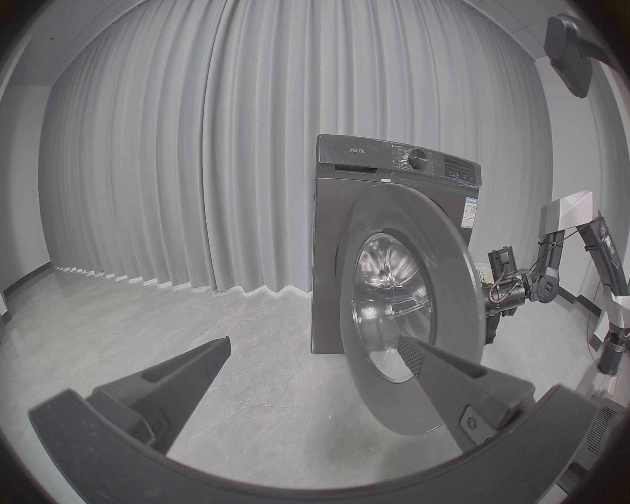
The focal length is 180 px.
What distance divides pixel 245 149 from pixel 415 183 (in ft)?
2.944

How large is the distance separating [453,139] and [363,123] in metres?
0.654

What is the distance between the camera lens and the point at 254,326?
0.871m

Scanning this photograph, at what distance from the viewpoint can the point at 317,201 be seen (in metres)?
0.500

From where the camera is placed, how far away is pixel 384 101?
2.647 feet

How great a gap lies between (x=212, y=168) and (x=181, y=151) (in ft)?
0.829

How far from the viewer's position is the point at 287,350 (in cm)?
74.6

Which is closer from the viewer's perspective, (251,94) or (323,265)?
(323,265)

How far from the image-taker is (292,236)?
1.080 metres

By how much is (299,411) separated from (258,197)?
1051 millimetres

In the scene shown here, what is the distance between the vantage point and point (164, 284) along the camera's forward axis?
1.125 metres

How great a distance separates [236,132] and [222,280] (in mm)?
930

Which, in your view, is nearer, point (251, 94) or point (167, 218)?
point (251, 94)

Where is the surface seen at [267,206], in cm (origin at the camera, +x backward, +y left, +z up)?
(-99.3, 27.5, 26.4)

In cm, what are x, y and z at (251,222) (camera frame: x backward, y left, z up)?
(-105.3, 39.0, 18.1)

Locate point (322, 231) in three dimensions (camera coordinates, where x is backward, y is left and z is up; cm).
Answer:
(-53.1, -2.2, 6.1)

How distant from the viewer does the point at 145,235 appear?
0.984 meters

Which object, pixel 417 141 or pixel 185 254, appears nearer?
pixel 417 141

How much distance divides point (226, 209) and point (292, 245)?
1.543 ft

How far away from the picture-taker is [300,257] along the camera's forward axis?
1.106 meters

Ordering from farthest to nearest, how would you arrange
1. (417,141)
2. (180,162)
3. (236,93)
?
(417,141)
(180,162)
(236,93)

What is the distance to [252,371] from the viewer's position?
24.40 inches

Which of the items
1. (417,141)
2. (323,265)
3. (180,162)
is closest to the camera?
(323,265)
